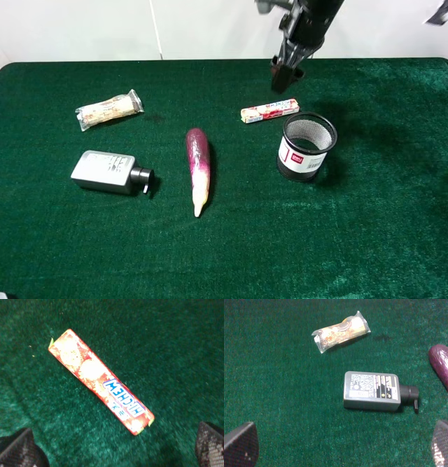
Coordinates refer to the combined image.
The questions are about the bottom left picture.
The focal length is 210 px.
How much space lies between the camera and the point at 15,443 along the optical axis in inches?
3.93

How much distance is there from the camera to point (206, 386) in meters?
0.245

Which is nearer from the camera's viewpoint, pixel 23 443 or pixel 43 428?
pixel 23 443

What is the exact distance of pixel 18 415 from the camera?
0.225 m

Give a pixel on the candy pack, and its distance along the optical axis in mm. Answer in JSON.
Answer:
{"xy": [102, 381], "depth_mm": 210}

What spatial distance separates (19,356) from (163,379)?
0.154 meters

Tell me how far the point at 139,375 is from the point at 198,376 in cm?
6.8

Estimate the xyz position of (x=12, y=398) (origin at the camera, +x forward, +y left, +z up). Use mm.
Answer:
(222, 103, -16)

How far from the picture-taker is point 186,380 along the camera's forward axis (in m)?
0.241

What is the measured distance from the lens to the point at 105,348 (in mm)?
225

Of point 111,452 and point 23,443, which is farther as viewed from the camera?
point 111,452

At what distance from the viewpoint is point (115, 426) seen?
9.41 inches

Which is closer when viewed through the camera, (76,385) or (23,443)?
(23,443)

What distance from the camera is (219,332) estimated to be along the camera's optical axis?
0.778 ft

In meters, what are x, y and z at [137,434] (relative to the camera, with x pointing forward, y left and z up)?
(0.243, -0.028, -0.058)

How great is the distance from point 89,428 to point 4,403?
3.58 inches

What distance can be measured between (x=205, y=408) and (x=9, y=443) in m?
0.215

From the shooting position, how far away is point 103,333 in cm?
22.3
